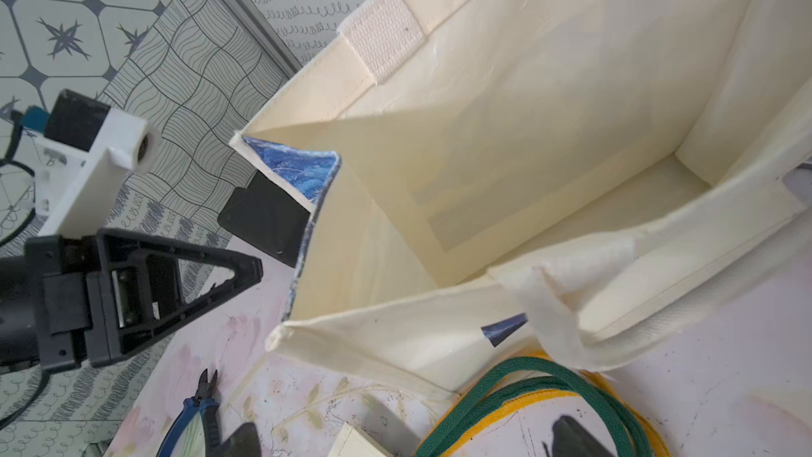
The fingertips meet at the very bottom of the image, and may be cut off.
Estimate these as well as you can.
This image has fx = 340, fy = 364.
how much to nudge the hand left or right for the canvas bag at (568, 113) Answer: Close to 132 millimeters to the right.
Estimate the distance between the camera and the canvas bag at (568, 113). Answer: About 272 millimeters from the camera.
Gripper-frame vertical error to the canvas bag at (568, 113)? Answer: Target offset 56 millimeters up.
